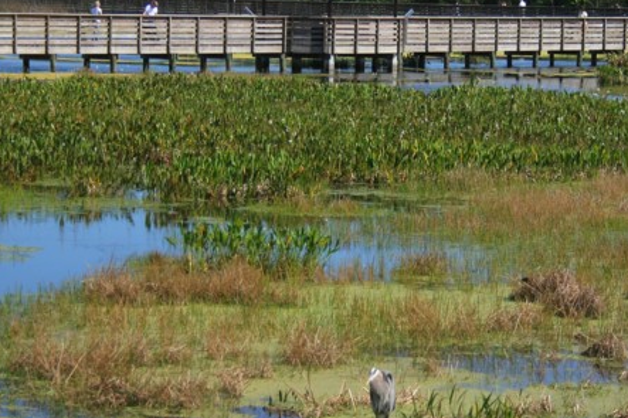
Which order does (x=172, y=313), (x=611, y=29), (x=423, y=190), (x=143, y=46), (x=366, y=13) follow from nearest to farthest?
(x=172, y=313)
(x=423, y=190)
(x=143, y=46)
(x=611, y=29)
(x=366, y=13)

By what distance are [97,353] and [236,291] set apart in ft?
9.98

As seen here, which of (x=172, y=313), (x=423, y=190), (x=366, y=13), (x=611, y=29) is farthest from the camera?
(x=366, y=13)

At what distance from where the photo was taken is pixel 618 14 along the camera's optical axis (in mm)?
76820

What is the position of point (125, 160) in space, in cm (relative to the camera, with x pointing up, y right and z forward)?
(77, -301, 2394)

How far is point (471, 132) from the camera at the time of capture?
29.3 meters

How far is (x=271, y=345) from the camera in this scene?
1254 cm

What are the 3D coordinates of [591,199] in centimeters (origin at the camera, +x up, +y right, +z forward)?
(14, 381, 2055)

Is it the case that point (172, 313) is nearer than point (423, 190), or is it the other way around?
point (172, 313)

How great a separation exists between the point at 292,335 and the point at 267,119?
16488mm

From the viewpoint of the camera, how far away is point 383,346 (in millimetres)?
12643

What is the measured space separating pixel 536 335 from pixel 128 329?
11.6 feet

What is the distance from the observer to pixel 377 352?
1246cm

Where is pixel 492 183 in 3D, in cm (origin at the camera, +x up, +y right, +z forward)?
(39, 270, 2263)

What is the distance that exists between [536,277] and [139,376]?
469 centimetres

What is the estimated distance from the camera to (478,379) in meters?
11.6

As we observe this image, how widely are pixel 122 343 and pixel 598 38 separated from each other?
175 feet

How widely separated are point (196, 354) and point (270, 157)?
396 inches

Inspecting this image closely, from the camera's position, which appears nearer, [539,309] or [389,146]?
[539,309]

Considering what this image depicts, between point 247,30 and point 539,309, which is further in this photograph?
point 247,30

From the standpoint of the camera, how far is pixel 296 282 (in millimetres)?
15033

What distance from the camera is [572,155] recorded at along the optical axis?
971 inches

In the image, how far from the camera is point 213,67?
6279 centimetres
